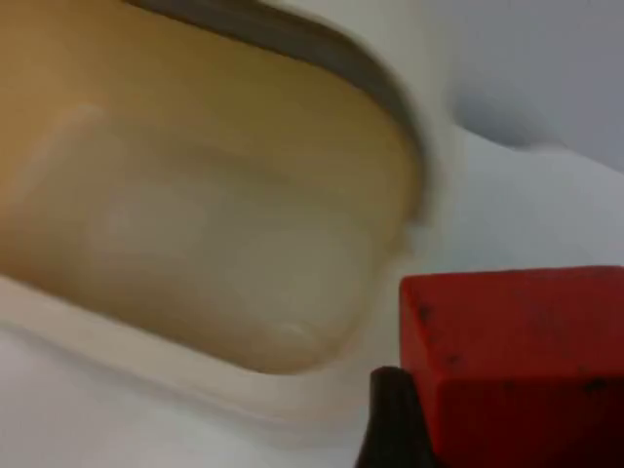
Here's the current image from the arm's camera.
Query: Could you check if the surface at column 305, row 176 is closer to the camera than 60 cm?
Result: yes
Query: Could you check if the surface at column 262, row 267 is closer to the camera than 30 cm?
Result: no
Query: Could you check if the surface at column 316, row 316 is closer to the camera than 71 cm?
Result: yes
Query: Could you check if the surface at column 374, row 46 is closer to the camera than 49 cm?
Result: yes
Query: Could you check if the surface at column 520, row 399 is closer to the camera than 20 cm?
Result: yes
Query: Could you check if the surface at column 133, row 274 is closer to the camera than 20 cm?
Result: no
